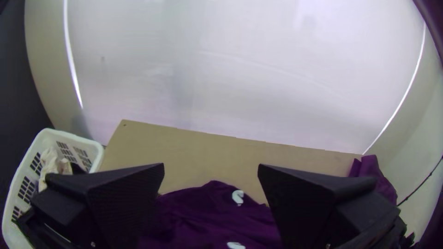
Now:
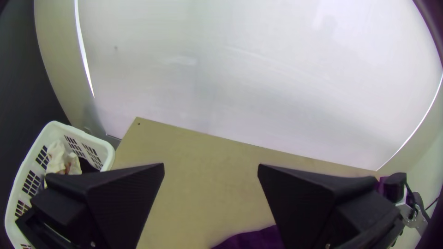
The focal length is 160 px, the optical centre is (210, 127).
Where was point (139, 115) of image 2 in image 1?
[124, 117]
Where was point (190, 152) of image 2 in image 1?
[171, 146]
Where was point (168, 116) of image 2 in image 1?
[151, 119]
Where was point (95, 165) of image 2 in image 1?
[85, 168]
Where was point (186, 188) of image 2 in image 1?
[169, 177]
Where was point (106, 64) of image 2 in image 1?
[94, 74]
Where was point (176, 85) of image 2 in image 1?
[157, 89]
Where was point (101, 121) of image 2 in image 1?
[89, 130]
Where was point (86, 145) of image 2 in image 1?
[77, 148]
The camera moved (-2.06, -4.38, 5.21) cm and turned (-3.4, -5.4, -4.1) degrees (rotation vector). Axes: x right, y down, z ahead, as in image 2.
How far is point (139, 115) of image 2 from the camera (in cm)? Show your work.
Match in image 1: (124, 117)
Lens distortion: too large to triangulate
Estimated depth ≈ 65.4 cm
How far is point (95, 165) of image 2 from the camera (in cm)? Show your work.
Match in image 1: (85, 168)
Lens distortion: too large to triangulate
Estimated depth ≈ 48.5 cm
